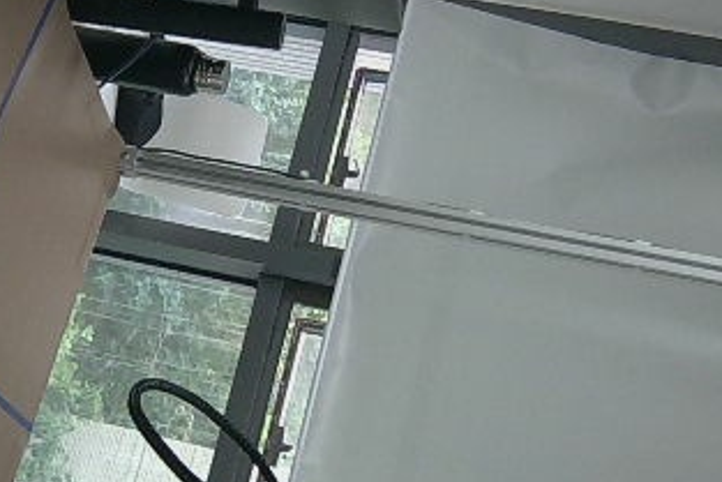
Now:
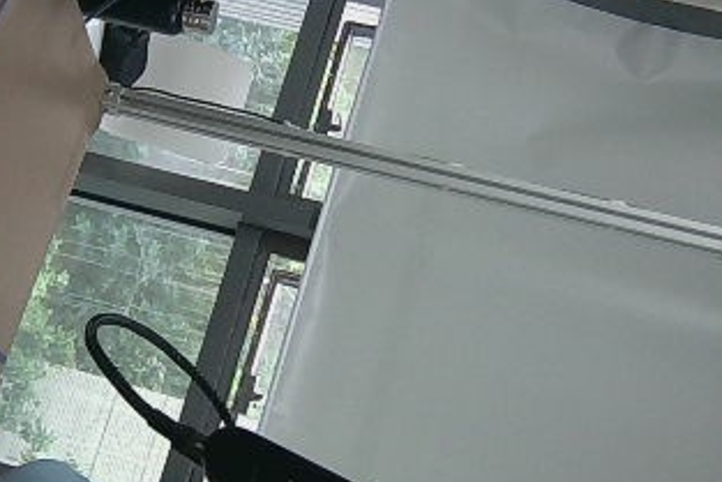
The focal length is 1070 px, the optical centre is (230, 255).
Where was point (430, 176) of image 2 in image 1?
[450, 225]
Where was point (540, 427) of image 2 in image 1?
[576, 469]
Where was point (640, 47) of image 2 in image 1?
[655, 80]
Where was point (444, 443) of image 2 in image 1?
out of view
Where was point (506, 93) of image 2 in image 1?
[522, 132]
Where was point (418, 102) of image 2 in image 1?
[435, 145]
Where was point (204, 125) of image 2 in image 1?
[220, 183]
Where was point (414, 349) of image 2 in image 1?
[443, 394]
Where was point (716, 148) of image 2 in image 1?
out of view
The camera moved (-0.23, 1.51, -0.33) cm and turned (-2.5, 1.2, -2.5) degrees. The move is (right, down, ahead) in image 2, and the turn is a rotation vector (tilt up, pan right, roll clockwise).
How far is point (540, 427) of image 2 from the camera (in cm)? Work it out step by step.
Match in image 1: (576, 469)
Lens distortion: small
With the camera's turn undone = (576, 469) rotated by (2.5, -1.2, 2.5) degrees = (540, 434)
Disparity in y = 434 − 427 = 7 px, too small to triangulate
Estimated depth ≈ 260.3 cm
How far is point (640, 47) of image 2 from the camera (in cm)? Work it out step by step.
Match in image 1: (655, 80)
Lens distortion: small
With the camera's turn undone = (655, 80) rotated by (2.5, -1.2, 2.5) degrees = (641, 52)
Disparity in y = 52 − 47 = 5 px, too small to triangulate
Estimated depth ≈ 290.3 cm
